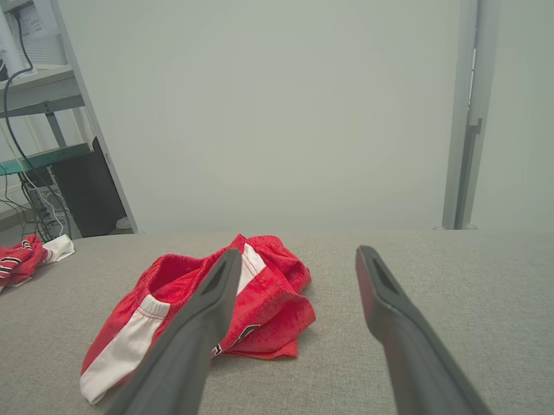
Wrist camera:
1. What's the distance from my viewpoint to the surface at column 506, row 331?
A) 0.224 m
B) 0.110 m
A
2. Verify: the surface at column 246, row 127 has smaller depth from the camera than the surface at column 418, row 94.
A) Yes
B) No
B
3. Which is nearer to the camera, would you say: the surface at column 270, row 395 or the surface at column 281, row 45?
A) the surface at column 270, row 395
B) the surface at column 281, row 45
A
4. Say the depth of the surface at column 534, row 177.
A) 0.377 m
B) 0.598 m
B
